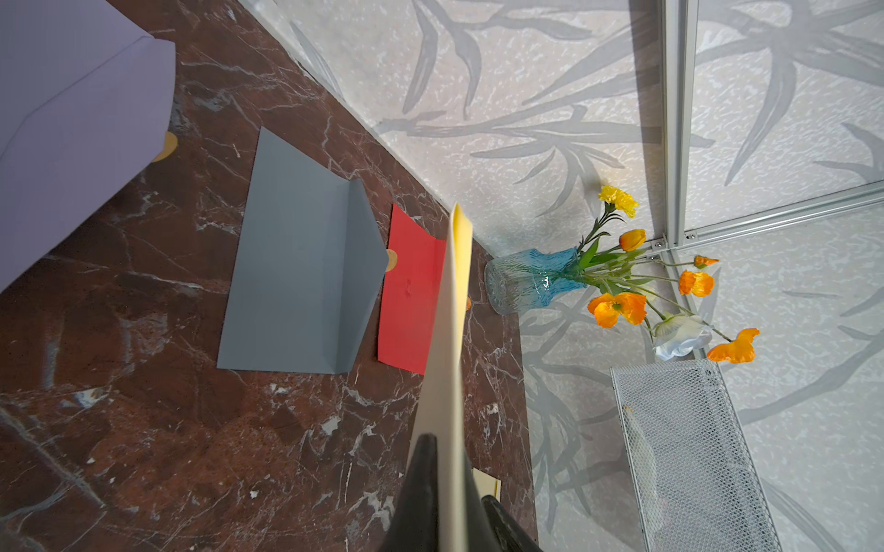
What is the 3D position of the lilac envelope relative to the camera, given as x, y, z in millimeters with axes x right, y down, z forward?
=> [-238, -121, 209]
